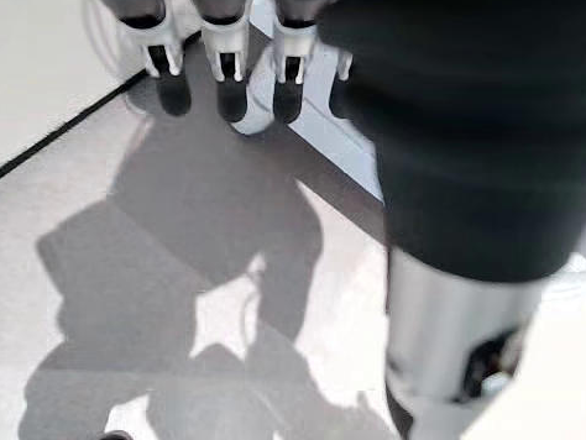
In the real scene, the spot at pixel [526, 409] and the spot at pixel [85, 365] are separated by seventy-eight centimetres, point to point.
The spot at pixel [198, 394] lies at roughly fifty-three centimetres from the camera.
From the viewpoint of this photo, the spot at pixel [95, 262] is fifty-three centimetres away.
